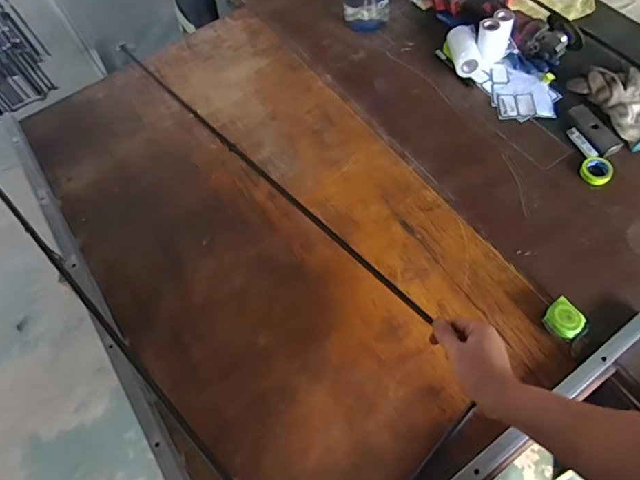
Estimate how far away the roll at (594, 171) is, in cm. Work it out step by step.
Edge pixels: (578, 172), (614, 172)
Real size: about 6.9 cm
Size in pixels = 614 - 578 = 36 px
Focal length: about 460 px
Depth = focal length * real size / size in pixels = 460 * 6.9 / 36 = 88.2 cm
